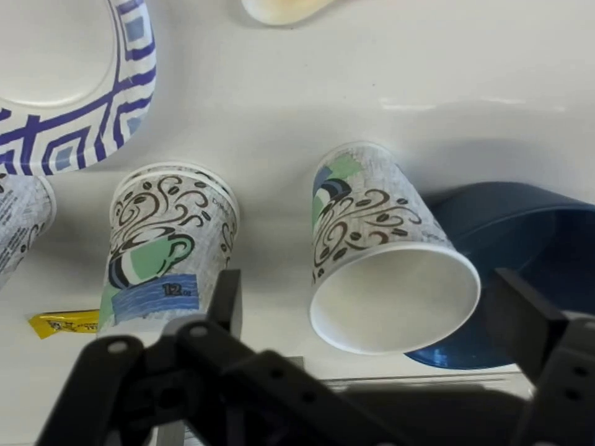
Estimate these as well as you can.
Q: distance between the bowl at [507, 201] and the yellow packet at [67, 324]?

About 37.4 cm.

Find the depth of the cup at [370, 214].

About 23.5 cm.

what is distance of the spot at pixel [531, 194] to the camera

About 30.4 cm.

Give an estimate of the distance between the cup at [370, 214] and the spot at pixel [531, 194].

About 13.6 cm.

